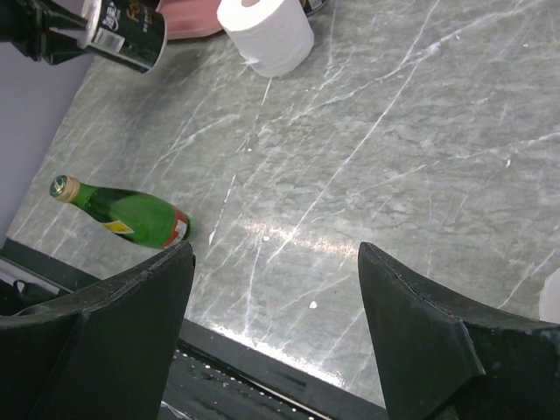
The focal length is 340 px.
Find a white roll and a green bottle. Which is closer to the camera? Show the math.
White roll: at (271, 32), depth ≈ 46.5 cm
Green bottle: at (136, 216), depth ≈ 42.2 cm
Compare the depths: 42.2 < 46.5
Closer: green bottle
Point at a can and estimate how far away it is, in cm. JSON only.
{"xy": [125, 31], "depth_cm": 51.1}
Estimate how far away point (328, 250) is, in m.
0.414
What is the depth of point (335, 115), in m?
0.473
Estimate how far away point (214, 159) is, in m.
0.535
